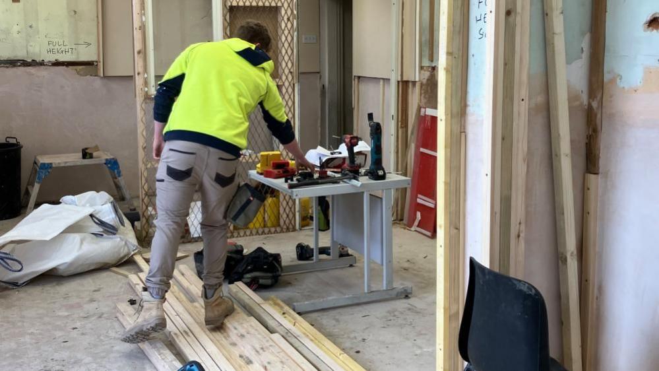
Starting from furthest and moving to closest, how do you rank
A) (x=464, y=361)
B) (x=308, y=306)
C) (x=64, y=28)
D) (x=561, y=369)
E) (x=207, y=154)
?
(x=64, y=28), (x=308, y=306), (x=207, y=154), (x=464, y=361), (x=561, y=369)

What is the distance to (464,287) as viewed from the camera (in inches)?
106

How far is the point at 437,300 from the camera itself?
2.70 meters

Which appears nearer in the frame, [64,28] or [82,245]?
[82,245]

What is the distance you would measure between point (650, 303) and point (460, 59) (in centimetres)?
108

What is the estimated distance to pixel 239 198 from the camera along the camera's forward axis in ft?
12.7

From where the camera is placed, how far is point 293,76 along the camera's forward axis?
6.11m

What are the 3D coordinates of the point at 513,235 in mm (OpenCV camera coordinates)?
(647, 175, 2568)

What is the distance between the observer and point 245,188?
3902mm

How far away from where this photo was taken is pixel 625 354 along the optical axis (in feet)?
8.77

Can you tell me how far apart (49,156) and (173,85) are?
3.59 metres

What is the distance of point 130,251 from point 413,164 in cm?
246

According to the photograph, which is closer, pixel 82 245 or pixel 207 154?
pixel 207 154

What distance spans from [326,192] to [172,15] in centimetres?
305

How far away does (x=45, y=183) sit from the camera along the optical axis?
7066 mm

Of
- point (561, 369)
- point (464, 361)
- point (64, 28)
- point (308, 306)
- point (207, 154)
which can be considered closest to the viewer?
point (561, 369)

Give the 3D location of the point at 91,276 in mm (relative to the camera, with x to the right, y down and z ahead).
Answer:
(-1609, 613, 4938)

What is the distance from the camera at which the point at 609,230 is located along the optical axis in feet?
8.77

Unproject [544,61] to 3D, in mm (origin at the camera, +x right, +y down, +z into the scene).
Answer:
(753, -435, 2559)

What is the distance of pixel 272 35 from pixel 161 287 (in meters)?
3.19

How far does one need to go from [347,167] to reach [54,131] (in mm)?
3816

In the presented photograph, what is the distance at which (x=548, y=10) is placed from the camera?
2.49 metres

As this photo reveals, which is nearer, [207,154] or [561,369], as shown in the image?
[561,369]
